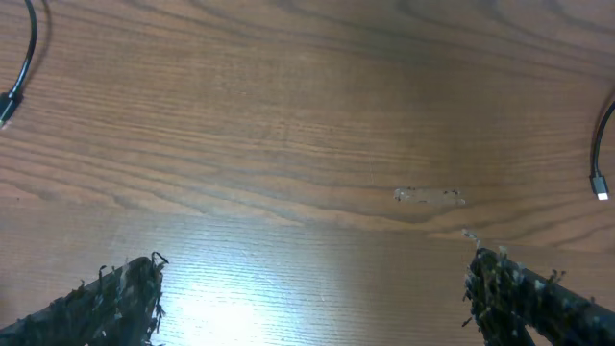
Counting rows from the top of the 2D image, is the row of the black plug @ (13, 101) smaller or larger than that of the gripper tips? Smaller.
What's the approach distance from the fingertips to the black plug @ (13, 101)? Approximately 25.9 cm.
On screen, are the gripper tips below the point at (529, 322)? No.
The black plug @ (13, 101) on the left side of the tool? yes
